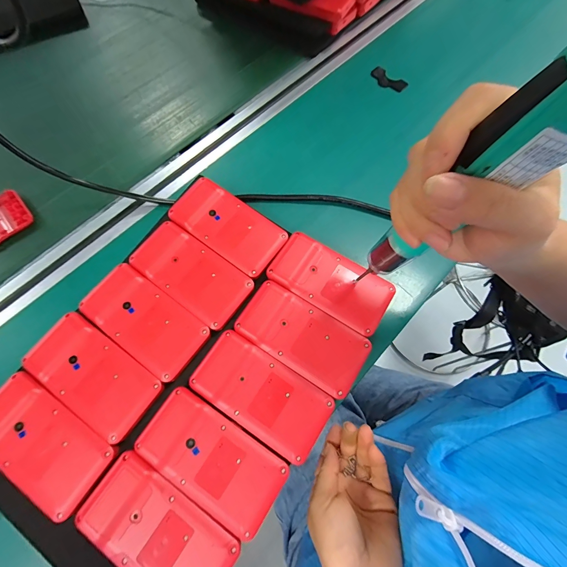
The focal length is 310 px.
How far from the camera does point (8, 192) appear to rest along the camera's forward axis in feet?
1.234

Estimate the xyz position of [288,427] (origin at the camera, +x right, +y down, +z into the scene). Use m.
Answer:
(0.004, 0.123, 0.263)

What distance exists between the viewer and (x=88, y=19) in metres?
0.518

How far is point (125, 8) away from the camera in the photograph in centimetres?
53.0

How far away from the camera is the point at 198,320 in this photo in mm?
298

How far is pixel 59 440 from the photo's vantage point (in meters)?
0.258

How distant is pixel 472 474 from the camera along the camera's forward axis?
8.32 inches

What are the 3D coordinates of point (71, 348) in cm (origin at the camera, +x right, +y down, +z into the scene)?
(-19.4, 6.0, 28.5)

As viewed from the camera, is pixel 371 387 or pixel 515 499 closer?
pixel 515 499

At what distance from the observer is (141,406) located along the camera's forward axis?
0.272 meters

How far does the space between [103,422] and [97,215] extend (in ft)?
0.792

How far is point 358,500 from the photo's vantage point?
0.284 metres

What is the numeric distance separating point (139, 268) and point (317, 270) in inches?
7.09

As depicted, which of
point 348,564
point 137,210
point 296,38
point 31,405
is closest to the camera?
point 348,564

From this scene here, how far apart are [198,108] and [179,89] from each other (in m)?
0.049

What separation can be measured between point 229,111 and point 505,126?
15.61 inches

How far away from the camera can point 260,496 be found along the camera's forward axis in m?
0.246

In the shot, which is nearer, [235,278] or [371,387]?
[235,278]

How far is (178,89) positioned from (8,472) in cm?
48.4

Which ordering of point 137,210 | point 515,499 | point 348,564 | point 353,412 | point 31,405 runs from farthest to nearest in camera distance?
point 353,412
point 137,210
point 31,405
point 348,564
point 515,499

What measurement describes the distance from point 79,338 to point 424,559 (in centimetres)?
31.5

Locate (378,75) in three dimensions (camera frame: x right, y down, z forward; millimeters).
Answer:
(141, -308, 459)

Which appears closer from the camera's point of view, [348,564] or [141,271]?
[348,564]
